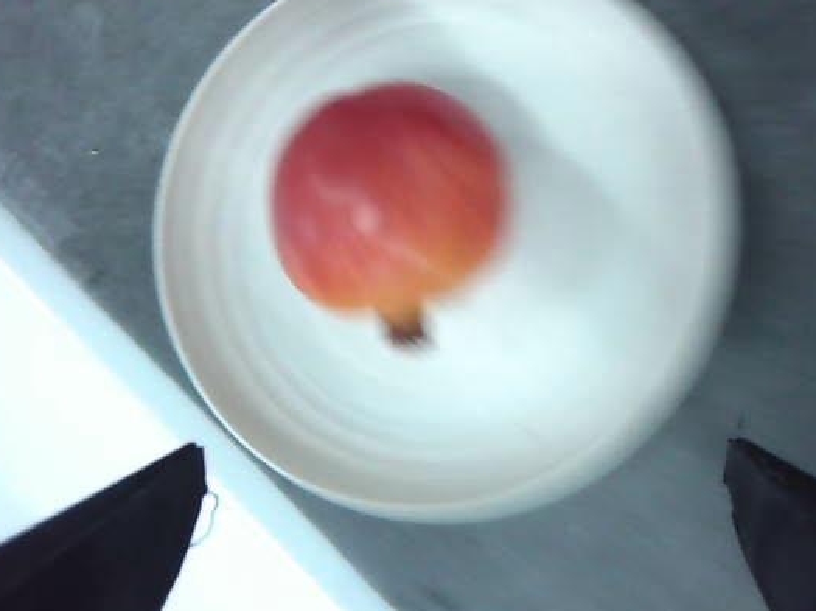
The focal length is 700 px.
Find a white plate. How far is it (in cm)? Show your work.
Pixel: (564, 353)
Edges: (156, 231), (735, 231)
Apparent size = 735 - 156 = 579 px
Physical size ≈ 20.6 cm
Distance from the camera = focal length * physical size / apparent size = 700 * 20.6 / 579 = 24.9 cm
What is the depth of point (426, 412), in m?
0.268
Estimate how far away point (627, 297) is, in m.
0.253
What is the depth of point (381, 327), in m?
0.265
